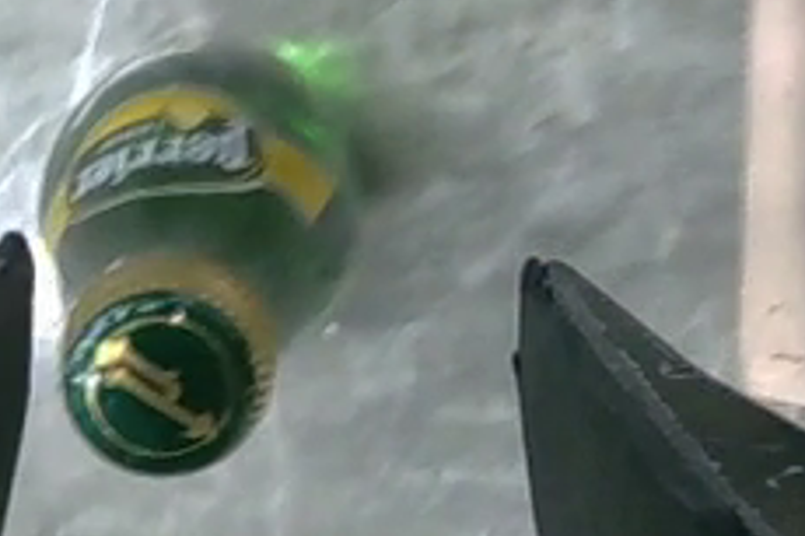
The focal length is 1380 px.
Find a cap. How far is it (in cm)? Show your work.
Position in the image: (166, 366)
Opposite edges: (64, 367), (271, 367)
Span in the image = 271 - 64 = 207 px
Actual span ≈ 2.7 cm
Depth = focal length * actual span / span in the image = 1380 * 2.7 / 207 = 18.0 cm
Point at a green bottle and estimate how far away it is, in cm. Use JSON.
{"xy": [197, 215], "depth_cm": 22.1}
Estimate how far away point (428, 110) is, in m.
0.363
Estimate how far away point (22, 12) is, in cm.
35.6
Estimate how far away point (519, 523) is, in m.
0.380
